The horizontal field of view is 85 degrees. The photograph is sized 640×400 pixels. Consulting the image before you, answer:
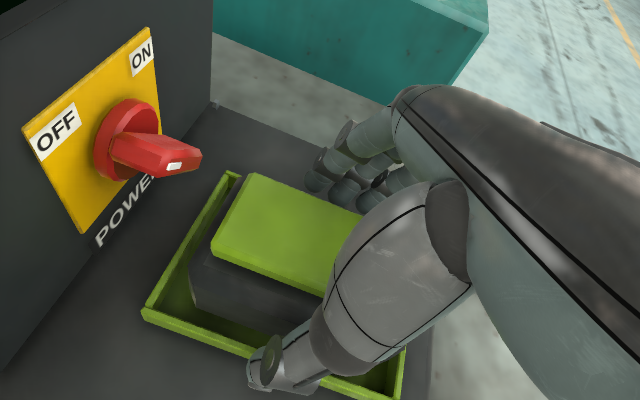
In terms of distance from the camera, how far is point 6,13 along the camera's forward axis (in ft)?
0.288

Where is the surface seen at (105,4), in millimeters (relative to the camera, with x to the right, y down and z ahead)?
(-75, -68, 123)

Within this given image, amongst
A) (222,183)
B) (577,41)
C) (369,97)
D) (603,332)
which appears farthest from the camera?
(577,41)

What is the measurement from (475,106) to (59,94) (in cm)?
13.4

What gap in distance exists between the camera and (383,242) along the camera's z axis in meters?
0.091

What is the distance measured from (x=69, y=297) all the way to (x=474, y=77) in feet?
8.201

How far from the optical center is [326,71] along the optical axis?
786 millimetres

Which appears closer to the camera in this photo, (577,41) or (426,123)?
(426,123)

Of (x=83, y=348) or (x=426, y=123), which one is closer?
(x=426, y=123)

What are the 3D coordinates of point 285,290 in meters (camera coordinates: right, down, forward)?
(-0.017, 0.043, 0.170)

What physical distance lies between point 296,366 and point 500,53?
297.9cm

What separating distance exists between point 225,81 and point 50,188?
26.4 centimetres

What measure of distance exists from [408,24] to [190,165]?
0.631 metres

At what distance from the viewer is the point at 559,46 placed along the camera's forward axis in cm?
294.2

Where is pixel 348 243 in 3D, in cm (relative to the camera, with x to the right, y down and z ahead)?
(0.8, 1.3, 10.2)

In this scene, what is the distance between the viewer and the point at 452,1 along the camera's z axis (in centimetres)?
65.1

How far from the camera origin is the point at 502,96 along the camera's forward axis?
2.226 metres

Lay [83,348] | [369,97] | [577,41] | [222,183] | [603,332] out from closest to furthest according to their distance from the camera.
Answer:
1. [603,332]
2. [83,348]
3. [222,183]
4. [369,97]
5. [577,41]

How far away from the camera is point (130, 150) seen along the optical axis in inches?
5.41

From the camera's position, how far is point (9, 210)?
0.118 meters

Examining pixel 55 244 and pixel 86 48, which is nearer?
pixel 86 48

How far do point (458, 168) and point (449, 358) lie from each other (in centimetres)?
23.2

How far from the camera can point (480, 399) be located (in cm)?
25.9
